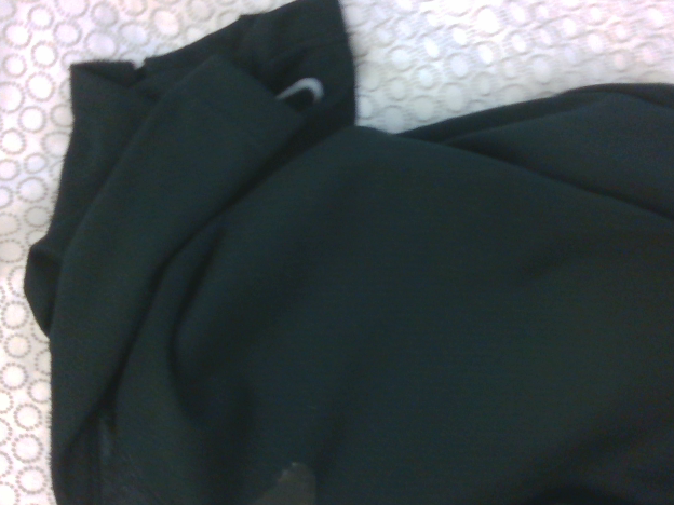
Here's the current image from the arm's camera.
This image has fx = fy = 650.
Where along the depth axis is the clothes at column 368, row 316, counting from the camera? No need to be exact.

approx. 0.31 meters

